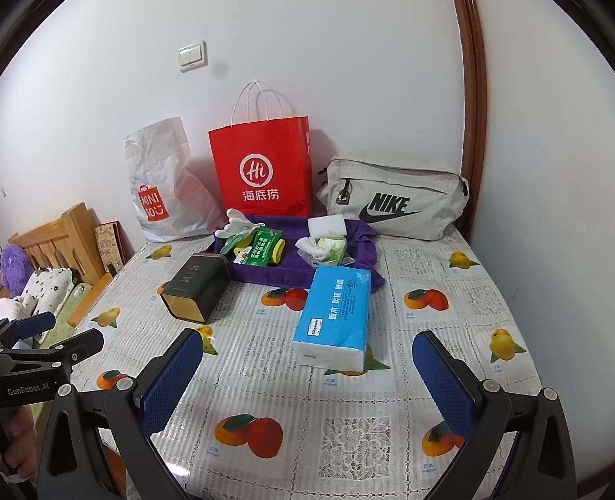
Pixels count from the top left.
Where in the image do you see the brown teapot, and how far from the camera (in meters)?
The camera can't see the brown teapot from here.
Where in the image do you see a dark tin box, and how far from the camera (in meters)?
x=194, y=287, 0.37 m
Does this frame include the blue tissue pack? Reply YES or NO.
YES
